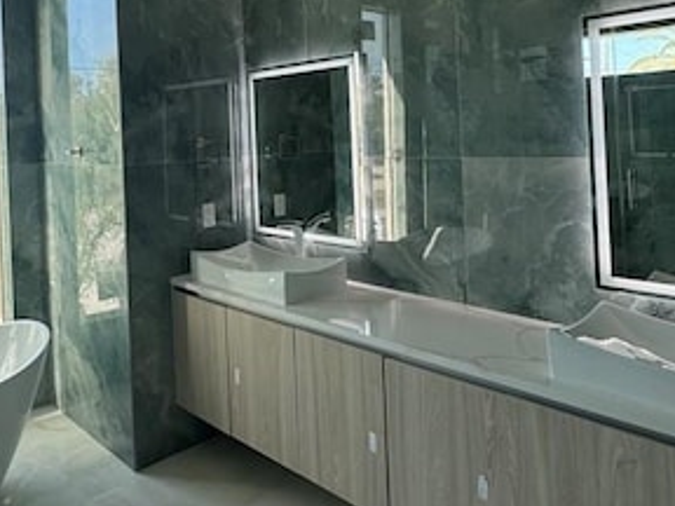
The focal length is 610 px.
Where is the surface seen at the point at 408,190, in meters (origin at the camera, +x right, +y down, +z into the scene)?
(0.28, -0.28, 2.73)

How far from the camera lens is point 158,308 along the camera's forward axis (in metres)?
3.07

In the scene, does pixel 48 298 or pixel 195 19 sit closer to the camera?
pixel 195 19

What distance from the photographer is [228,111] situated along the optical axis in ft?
10.7

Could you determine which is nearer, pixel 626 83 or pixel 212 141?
pixel 626 83

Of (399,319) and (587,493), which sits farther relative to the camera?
(399,319)

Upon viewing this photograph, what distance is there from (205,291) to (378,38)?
1.42m

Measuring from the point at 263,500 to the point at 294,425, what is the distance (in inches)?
20.4

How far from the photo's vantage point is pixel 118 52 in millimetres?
2699

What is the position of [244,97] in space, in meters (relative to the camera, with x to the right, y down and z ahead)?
(-0.52, -0.87, 3.29)

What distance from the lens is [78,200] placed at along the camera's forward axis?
10.4 ft

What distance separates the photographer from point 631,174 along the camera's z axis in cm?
218

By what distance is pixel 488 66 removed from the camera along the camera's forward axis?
2.36 meters

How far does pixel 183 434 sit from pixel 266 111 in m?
1.73

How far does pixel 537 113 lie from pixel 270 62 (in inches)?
56.3

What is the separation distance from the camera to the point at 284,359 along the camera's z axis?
2610 mm

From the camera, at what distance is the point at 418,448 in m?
2.21

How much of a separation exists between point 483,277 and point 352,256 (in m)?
0.67

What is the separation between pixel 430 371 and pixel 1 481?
1.90 metres

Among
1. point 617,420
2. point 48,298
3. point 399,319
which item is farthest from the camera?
point 48,298

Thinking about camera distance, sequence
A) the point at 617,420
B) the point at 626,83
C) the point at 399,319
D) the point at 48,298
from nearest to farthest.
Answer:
1. the point at 617,420
2. the point at 626,83
3. the point at 399,319
4. the point at 48,298

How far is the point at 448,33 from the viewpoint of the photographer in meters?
2.44

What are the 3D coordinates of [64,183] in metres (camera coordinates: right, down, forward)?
(-1.56, -0.38, 3.27)
